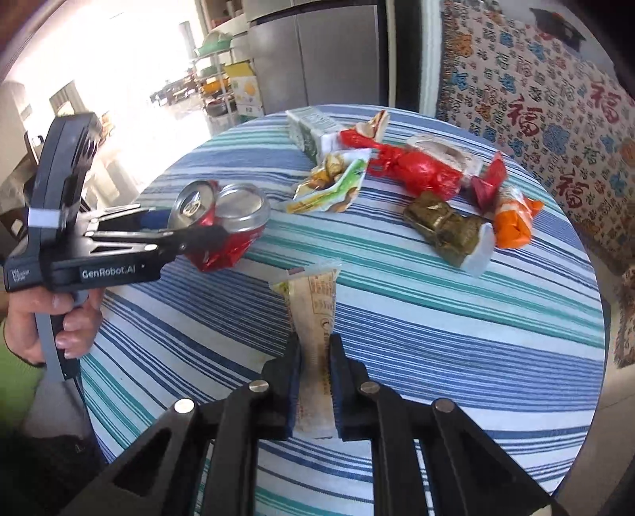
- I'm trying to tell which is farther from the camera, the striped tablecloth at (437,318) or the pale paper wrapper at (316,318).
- the striped tablecloth
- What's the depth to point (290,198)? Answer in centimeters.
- approximately 25.4 centimeters
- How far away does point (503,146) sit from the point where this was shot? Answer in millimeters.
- approximately 529 millimeters
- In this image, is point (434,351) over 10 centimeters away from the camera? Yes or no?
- yes
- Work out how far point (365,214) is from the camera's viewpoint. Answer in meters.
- approximately 0.232 meters
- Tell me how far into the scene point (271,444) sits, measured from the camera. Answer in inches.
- approximately 5.2 inches
